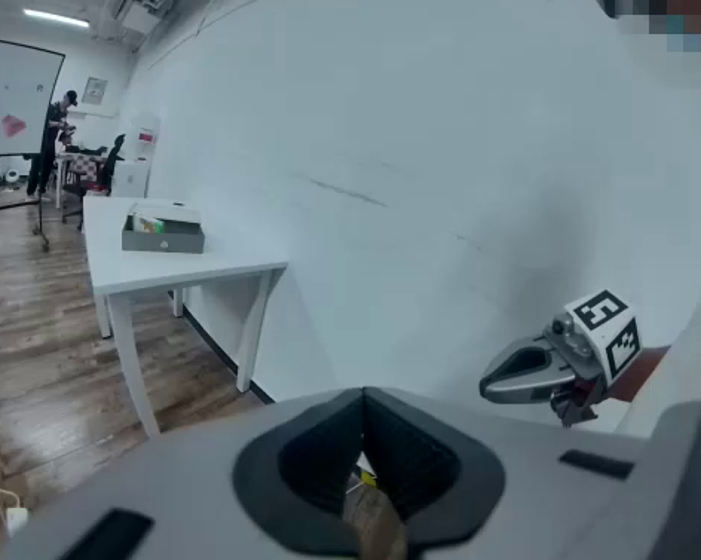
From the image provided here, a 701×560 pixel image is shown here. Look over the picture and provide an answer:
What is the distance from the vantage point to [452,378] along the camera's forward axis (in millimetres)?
591

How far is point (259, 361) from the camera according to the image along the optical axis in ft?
3.269

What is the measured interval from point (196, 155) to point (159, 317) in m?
1.044

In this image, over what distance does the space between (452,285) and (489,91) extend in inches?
21.89

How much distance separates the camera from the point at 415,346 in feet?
2.080

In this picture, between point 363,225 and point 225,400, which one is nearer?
point 363,225

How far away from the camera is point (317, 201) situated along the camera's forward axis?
72.8 cm

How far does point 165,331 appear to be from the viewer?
1.149 m

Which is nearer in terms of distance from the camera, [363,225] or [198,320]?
[363,225]

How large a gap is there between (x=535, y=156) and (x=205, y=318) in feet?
5.304

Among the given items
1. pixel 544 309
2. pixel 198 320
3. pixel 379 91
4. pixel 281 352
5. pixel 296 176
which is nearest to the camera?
pixel 544 309

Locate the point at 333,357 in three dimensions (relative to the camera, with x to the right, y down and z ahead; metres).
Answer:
(-0.062, 0.278, 0.780)

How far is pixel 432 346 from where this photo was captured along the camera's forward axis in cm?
60.9

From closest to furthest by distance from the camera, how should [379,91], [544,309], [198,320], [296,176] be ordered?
1. [544,309]
2. [379,91]
3. [296,176]
4. [198,320]

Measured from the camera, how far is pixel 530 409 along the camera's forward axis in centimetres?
49.7

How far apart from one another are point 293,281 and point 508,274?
27.26 inches

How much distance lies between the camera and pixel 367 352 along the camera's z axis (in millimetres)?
712

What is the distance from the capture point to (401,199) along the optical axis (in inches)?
23.59

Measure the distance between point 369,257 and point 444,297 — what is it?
24.8 cm

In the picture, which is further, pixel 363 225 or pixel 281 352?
pixel 281 352

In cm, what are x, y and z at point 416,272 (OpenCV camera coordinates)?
(18.4, -2.1, 60.8)

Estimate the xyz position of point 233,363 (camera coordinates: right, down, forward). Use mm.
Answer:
(-633, 448, 1103)

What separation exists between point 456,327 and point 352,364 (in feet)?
1.215
